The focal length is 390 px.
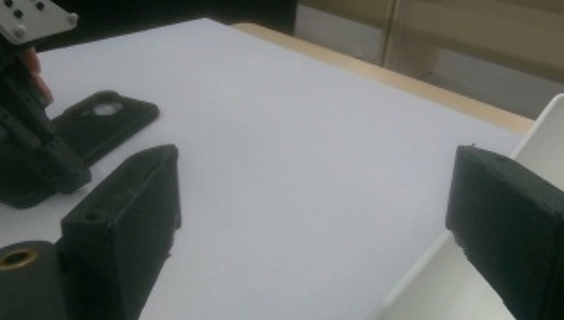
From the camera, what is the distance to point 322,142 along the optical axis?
1.213 ft

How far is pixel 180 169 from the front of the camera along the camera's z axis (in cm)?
32.4

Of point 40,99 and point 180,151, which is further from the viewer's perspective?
point 180,151

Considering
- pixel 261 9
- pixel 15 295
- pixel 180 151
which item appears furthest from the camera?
pixel 261 9

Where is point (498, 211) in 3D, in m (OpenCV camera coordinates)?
(0.046, 0.011, 0.083)

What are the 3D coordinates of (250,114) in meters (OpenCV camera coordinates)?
(-0.033, -0.048, 0.408)

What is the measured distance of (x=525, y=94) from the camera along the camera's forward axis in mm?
1538

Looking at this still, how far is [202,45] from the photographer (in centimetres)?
56.5

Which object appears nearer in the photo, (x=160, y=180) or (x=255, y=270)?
(x=160, y=180)

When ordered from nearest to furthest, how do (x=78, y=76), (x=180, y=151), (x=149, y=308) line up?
1. (x=149, y=308)
2. (x=180, y=151)
3. (x=78, y=76)

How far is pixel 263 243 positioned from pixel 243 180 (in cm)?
6.9

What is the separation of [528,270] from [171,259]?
21.3 cm

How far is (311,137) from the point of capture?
37.7 centimetres

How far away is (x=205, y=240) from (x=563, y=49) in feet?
5.25

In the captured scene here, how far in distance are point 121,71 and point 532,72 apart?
1.54 m

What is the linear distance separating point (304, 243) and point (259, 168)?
9.1 centimetres

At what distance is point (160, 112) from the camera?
0.40 m

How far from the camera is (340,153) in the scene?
1.168ft

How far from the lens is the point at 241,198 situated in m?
0.30

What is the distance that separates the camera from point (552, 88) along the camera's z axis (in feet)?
4.81

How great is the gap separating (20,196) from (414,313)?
26.9 centimetres

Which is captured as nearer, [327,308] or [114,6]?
[327,308]

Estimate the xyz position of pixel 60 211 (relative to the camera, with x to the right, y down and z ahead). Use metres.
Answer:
(-0.158, 0.036, 0.277)
